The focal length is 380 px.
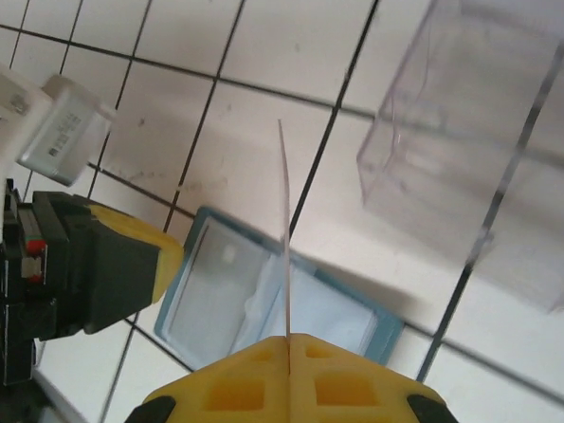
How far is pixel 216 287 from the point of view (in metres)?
0.249

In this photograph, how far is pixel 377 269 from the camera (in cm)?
20.7

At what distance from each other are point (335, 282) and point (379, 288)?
0.081 feet

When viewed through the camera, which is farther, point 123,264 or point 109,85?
point 109,85

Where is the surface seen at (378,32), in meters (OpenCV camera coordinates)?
(0.056, -0.104, 0.220)

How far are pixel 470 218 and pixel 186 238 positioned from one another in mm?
186

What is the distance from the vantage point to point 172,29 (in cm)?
30.2

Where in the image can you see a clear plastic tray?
(470,148)

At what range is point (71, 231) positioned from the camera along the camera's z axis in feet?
0.589

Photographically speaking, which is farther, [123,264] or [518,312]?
[123,264]

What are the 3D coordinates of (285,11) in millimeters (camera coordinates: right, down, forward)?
(2, -133, 251)

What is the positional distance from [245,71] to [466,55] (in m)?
0.140

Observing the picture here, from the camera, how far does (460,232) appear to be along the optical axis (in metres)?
0.188

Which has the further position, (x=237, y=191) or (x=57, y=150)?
(x=237, y=191)

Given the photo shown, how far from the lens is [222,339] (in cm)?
24.3

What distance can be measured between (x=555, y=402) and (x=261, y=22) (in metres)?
0.273

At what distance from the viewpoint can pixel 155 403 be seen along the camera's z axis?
61 millimetres

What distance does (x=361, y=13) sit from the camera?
0.741ft
